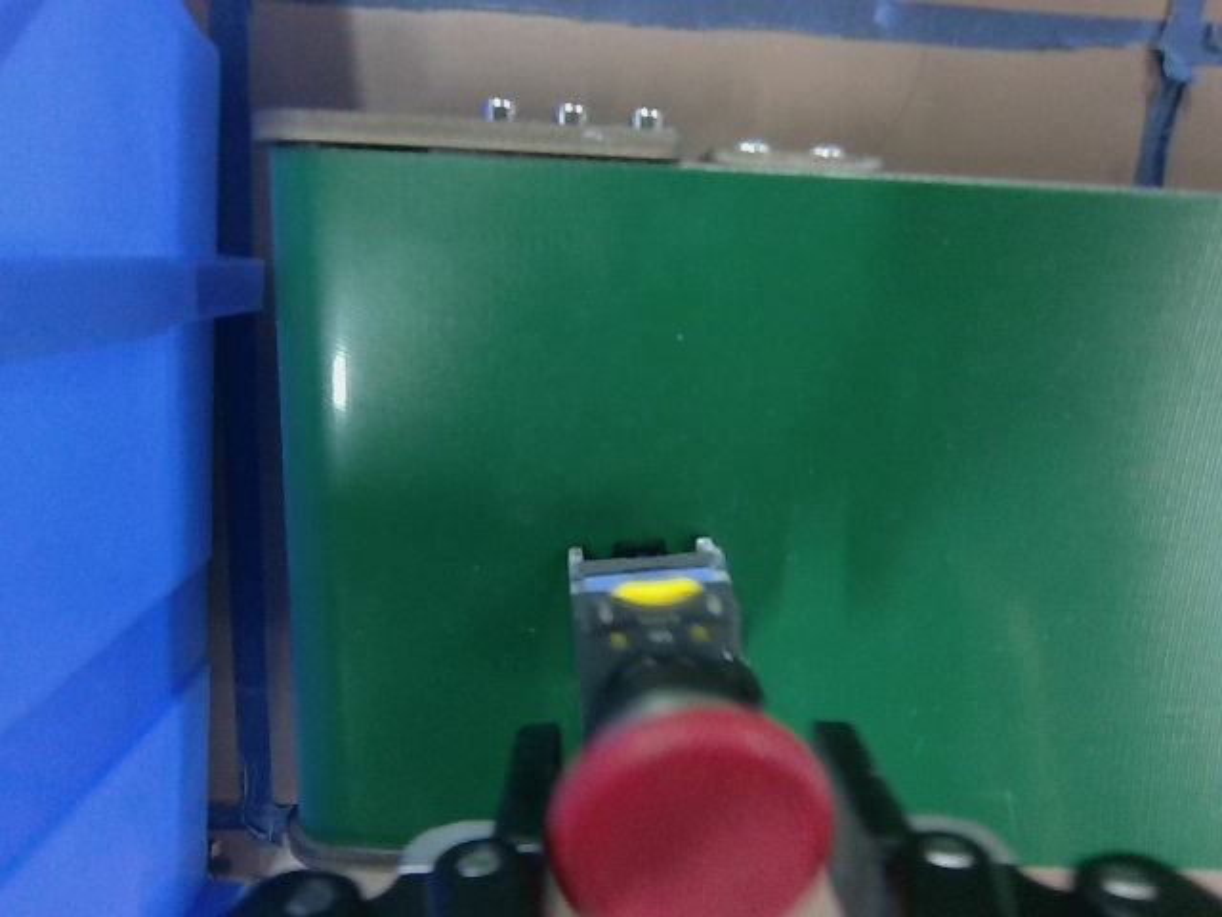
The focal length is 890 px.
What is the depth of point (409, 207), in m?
0.173
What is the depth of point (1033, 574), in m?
0.192
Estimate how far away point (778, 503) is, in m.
0.187
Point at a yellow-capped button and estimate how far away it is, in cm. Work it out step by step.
Position in the image: (652, 593)
Endpoints: (616, 596), (701, 589)
Size in the image = sqrt((701 - 616)**2 + (596 - 589)**2) = 85 px
Physical size ~ 1.5 cm
Distance = focal length * physical size / size in the image = 890 * 1.5 / 85 = 15.7 cm
